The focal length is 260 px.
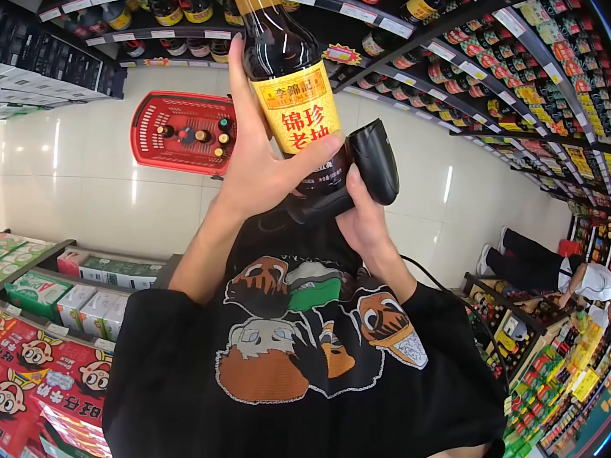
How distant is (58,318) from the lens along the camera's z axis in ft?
1.981

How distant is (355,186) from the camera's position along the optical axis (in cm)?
25.4

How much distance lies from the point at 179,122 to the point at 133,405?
3.914 feet

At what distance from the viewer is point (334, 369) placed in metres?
0.211

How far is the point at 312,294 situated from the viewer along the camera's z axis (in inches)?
12.34

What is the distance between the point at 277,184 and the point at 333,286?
16.3 cm

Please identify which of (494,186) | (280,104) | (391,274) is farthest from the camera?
(494,186)

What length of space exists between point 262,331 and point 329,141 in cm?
20.1

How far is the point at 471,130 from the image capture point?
4.135 ft

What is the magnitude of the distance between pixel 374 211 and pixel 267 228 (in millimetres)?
218

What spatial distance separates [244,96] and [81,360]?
78.0 cm

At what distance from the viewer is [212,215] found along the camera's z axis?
0.262 metres

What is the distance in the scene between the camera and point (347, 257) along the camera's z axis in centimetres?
45.1

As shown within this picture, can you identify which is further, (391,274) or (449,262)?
(449,262)

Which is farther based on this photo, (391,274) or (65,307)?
(65,307)

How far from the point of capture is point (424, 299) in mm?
382

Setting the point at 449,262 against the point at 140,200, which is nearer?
the point at 449,262

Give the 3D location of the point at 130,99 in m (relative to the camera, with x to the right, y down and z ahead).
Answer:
(-0.924, -0.723, 1.052)

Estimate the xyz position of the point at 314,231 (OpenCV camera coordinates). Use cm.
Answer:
(1.4, 0.5, 41.7)

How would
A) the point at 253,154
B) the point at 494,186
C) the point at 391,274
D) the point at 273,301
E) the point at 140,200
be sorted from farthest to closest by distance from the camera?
the point at 140,200 > the point at 494,186 > the point at 391,274 > the point at 273,301 > the point at 253,154

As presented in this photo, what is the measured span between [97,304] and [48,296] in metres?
0.242

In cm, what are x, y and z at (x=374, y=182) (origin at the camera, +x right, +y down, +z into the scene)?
(7.2, -4.7, 25.9)

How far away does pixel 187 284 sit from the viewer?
309 mm
